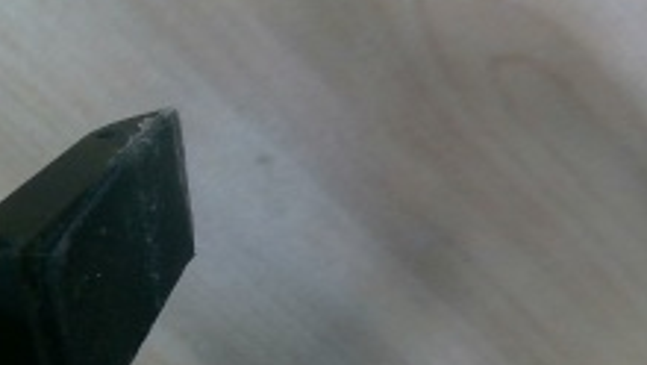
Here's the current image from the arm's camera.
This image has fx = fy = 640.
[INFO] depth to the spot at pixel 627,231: 0.13 metres
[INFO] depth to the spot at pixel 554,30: 0.12 metres
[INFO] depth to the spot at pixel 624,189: 0.13 metres
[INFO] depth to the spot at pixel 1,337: 0.07 metres
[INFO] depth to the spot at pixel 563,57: 0.12 metres
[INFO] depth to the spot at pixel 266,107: 0.14 metres
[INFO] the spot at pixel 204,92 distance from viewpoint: 0.14 metres
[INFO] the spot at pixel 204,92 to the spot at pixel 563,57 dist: 0.07 metres
